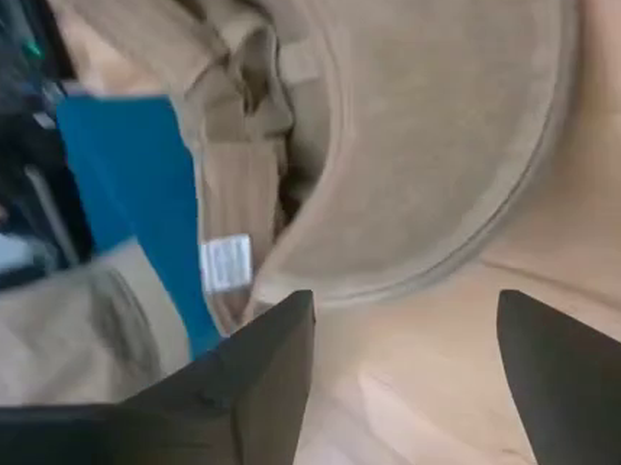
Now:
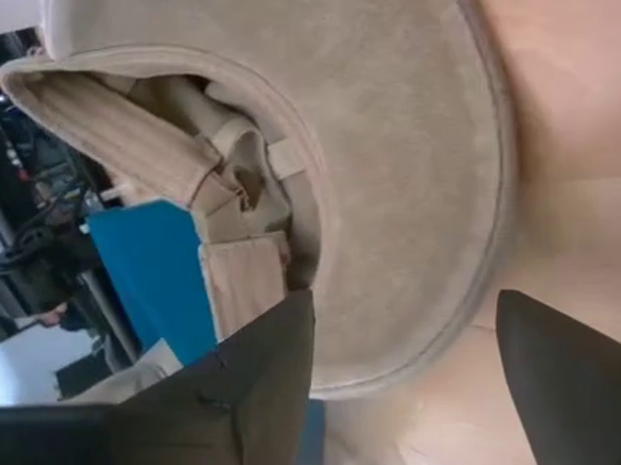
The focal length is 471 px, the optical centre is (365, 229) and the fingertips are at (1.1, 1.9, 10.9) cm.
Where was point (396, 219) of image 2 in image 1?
[423, 133]
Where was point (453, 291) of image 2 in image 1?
[480, 210]
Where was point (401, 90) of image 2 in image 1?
out of view
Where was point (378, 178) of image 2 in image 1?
[410, 89]
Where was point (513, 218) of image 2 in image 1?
[556, 144]
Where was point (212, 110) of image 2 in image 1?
out of view
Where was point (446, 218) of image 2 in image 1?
[483, 136]
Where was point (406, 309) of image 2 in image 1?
[419, 227]
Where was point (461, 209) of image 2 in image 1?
[502, 128]
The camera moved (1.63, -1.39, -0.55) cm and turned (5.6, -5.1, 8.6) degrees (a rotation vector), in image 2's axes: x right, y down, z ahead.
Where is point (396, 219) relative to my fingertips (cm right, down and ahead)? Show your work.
Match in image 1: (423, 133)
Lens distortion: small
Without the rotation = (423, 133) rotated by (-5.6, 5.1, -8.6) degrees = (453, 168)
Disparity in x = 453 - 396 = 57 px
Pixels from centre = 453 - 365 = 88 px
Depth = (focal length * move right - pixels from centre * move ahead) / disparity = (471 * 1.63 - 88 * (-0.55)) / 57 = (767.73 - (-48.4)) / 57 = 816.13 / 57 = 14.3 cm
Right of the camera = (x - centre x) * depth / focal length = (396 - 365) * 14.3 / 471 = 0.9 cm
Down from the camera = (y - centre y) * depth / focal length = (219 - 229) * 14.3 / 471 = -0.3 cm
From the fingertips = (right, down, depth) - fingertips = (0.9, -0.3, 14.3) - (1.1, 1.9, 10.9) = (-0.2, -2.2, 3.4) cm
Would the fingertips close on that exact spot? no
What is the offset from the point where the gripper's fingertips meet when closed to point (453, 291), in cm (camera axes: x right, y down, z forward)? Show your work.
Match in image 1: (480, 210)
Lens distortion: small
Without the rotation = (480, 210) rotated by (-5.6, 5.1, -8.6) degrees = (524, 235)
Disparity in x = 524 - 453 = 71 px
Pixels from centre = 524 - 365 = 159 px
Depth = (focal length * move right - pixels from centre * move ahead) / disparity = (471 * 1.63 - 159 * (-0.55)) / 71 = (767.73 - (-87.45)) / 71 = 855.18 / 71 = 12.0 cm
Right of the camera = (x - centre x) * depth / focal length = (453 - 365) * 12.0 / 471 = 2.2 cm
Down from the camera = (y - centre y) * depth / focal length = (291 - 229) * 12.0 / 471 = 1.6 cm
From the fingertips = (right, down, depth) - fingertips = (2.2, 1.6, 12.0) - (1.1, 1.9, 10.9) = (1.1, -0.3, 1.1) cm
Would the fingertips close on that exact spot? maybe
